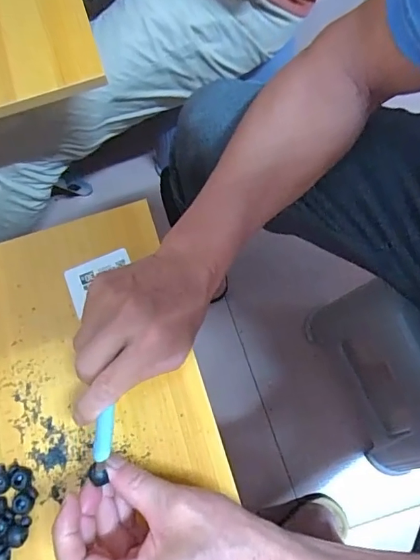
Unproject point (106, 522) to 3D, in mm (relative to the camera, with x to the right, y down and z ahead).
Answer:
(-69, 161, 290)

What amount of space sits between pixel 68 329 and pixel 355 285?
0.605m

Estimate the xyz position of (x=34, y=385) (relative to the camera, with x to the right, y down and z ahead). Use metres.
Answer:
(-0.145, 0.086, 0.354)

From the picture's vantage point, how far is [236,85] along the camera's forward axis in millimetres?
424

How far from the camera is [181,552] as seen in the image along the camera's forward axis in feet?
0.828

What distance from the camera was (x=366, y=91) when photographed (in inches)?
14.24

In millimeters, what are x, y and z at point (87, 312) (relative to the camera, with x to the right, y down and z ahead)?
(-91, 24, 317)

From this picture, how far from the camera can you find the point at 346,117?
36.7 centimetres

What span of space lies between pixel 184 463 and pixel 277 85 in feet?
1.028

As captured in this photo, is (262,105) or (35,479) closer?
(35,479)

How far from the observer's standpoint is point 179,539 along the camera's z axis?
0.844 ft

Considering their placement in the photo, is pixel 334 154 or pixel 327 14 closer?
pixel 334 154

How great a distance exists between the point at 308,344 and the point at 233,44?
0.534 meters

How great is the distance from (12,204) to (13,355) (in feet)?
1.368

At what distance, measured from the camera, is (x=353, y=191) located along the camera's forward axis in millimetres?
444

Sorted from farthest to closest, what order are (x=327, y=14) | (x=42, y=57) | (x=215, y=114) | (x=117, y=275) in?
(x=327, y=14)
(x=42, y=57)
(x=215, y=114)
(x=117, y=275)

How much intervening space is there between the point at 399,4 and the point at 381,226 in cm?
20.3

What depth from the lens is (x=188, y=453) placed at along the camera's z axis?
13.26 inches

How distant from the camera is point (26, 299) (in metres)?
0.377

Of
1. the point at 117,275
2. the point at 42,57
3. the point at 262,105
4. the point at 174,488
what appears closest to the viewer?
the point at 174,488

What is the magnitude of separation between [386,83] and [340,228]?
0.143 m

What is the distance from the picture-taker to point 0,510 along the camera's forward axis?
319mm
